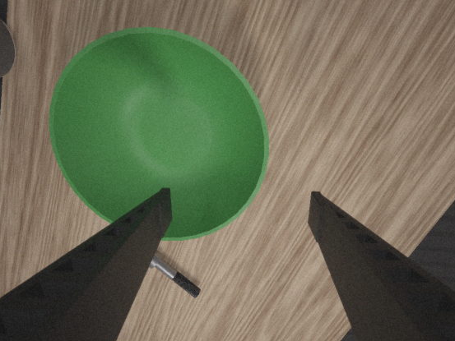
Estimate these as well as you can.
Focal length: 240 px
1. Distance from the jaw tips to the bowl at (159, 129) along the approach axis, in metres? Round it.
0.07 metres
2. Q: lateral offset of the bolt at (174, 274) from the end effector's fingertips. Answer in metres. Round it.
0.06 metres to the left
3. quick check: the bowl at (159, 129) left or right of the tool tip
left
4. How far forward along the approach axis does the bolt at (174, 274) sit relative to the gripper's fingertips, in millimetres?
68 millimetres
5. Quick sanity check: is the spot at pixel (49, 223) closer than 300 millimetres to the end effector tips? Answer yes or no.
yes
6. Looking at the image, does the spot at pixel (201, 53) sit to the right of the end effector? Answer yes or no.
no
